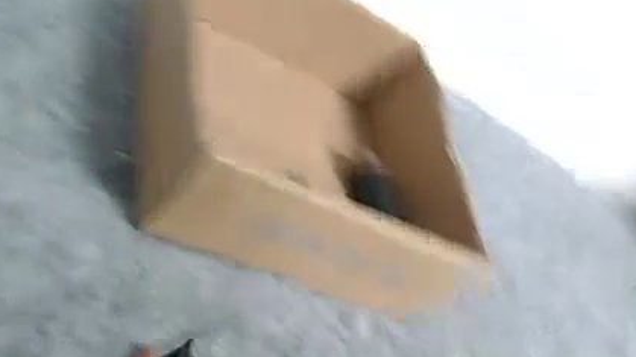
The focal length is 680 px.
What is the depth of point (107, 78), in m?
0.30
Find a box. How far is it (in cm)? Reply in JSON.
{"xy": [281, 227], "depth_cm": 26.3}
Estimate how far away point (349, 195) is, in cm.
35.5
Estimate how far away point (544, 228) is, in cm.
47.0
